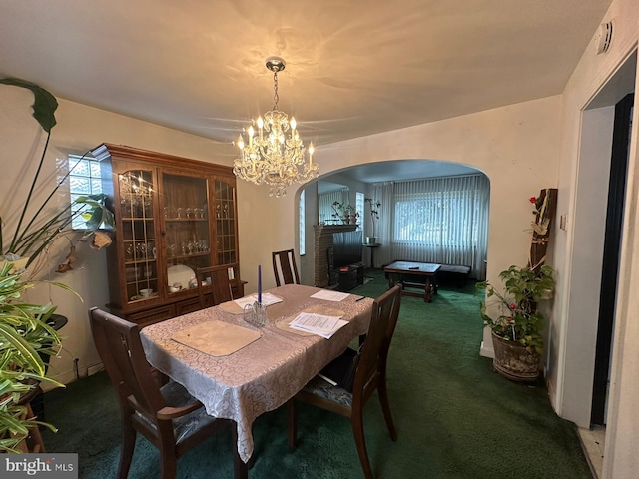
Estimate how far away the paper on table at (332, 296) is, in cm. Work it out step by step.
Edges: (310, 296), (350, 294)
Real size ≈ 34.6 cm
Apparent size = √((350 - 310)² + (296 - 294)²) = 40 px
Focal length ≈ 260 px
Distance = focal length × real size / apparent size = 260 × 34.6 / 40 = 224.9 cm
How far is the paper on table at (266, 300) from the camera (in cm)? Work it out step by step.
Edges: (236, 304), (281, 298)
Real size ≈ 37.5 cm
Apparent size = √((281 - 236)² + (304 - 298)²) = 45 px
Distance = focal length × real size / apparent size = 260 × 37.5 / 45 = 216.7 cm
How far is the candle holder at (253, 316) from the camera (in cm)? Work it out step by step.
Edges: (255, 300), (255, 327)
Real size ≈ 17.3 cm
Apparent size = 327 - 300 = 27 px
Distance = focal length × real size / apparent size = 260 × 17.3 / 27 = 166.6 cm
